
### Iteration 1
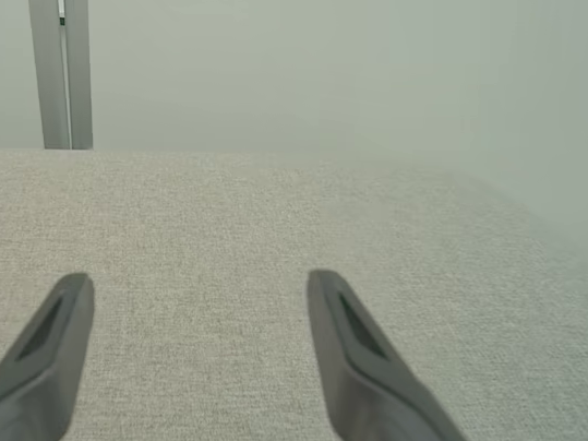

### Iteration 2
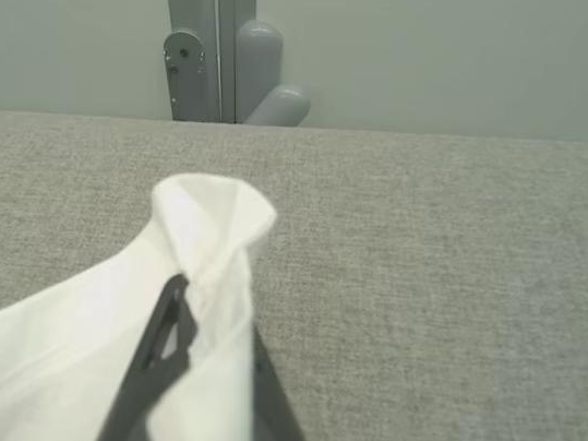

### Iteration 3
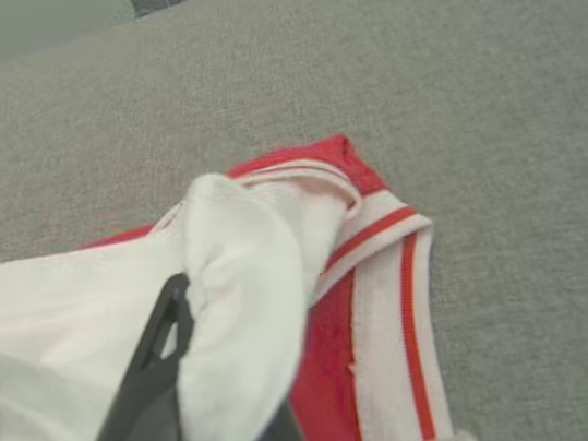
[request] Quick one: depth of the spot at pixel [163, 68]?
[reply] 267 millimetres.
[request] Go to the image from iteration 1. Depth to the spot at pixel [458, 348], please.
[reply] 306 millimetres.
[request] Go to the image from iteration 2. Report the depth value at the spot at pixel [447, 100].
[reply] 441 millimetres.
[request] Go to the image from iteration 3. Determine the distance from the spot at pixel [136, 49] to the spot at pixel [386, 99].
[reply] 143 millimetres.
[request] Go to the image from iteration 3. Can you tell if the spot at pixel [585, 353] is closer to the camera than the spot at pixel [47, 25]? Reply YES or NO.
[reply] YES.
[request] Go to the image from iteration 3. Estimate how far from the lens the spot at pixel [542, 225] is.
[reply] 175 millimetres.
